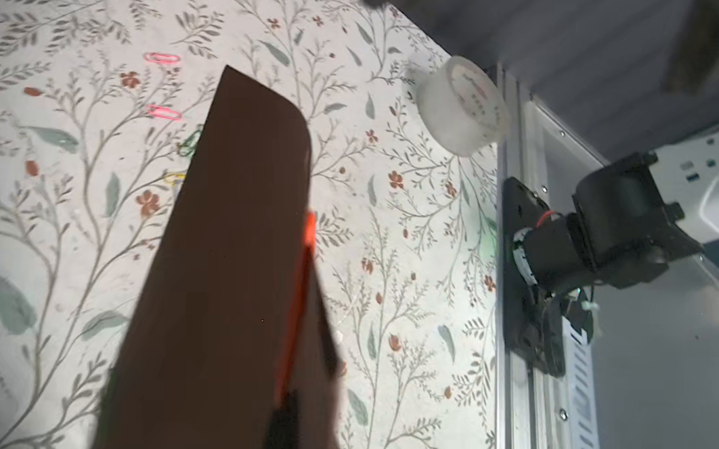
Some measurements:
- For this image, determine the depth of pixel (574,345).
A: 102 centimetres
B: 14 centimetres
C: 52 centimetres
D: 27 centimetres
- C
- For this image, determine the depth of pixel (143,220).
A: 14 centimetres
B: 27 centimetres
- B
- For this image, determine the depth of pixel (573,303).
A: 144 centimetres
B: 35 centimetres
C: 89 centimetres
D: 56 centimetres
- D
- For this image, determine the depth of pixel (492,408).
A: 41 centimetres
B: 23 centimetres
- A
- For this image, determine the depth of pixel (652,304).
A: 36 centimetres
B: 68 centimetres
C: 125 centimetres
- B
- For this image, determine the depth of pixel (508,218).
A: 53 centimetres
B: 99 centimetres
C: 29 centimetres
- A
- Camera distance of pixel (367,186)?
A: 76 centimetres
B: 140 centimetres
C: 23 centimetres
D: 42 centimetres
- D
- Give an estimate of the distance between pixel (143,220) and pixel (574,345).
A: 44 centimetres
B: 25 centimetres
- A
